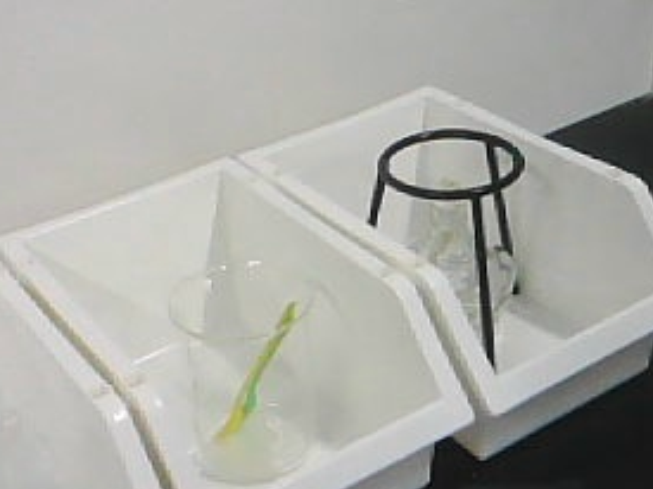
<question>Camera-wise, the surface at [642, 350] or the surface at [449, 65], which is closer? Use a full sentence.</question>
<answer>Between the surface at [642, 350] and the surface at [449, 65], the one more in the foreground is the surface at [642, 350].</answer>
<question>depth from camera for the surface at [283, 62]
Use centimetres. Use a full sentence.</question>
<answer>The distance from the camera to the surface at [283, 62] is 80.9 cm.</answer>
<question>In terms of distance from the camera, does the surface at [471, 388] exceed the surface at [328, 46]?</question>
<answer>No</answer>
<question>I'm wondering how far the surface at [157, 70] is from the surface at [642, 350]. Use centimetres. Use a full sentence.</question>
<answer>A string stretched from the surface at [642, 350] to the surface at [157, 70] would measure 34.5 cm.</answer>
